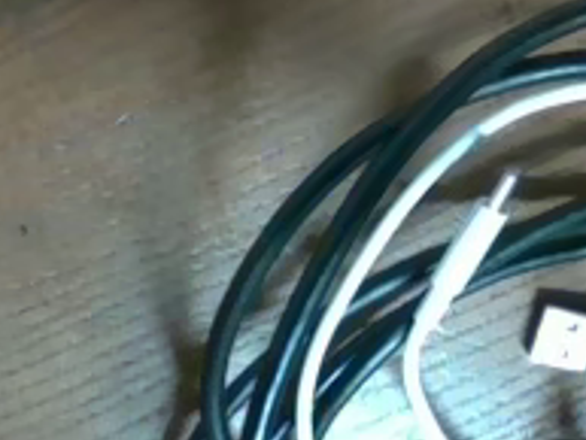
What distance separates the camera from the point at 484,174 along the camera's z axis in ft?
0.647

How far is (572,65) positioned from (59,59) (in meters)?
0.091

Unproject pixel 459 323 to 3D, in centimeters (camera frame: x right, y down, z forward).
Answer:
(3.4, 2.1, 20.1)

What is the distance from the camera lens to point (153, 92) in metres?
0.186

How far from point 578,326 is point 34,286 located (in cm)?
10.9

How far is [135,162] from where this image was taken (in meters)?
0.187

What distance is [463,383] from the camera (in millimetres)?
203

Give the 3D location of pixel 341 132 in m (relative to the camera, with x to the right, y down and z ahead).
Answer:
(0.009, -0.017, 0.192)

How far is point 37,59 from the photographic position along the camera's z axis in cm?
18.2

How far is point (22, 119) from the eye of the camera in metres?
0.183

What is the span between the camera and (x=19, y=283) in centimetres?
18.7

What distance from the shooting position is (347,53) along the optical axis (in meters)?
0.190

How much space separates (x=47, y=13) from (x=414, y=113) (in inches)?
2.78

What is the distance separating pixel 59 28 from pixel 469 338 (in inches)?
3.95

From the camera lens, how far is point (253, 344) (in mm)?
195

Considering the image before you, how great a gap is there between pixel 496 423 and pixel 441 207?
4.8 cm

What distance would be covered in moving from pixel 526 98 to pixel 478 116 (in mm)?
19

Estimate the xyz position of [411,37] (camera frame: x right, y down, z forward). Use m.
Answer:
(0.023, -0.035, 0.191)
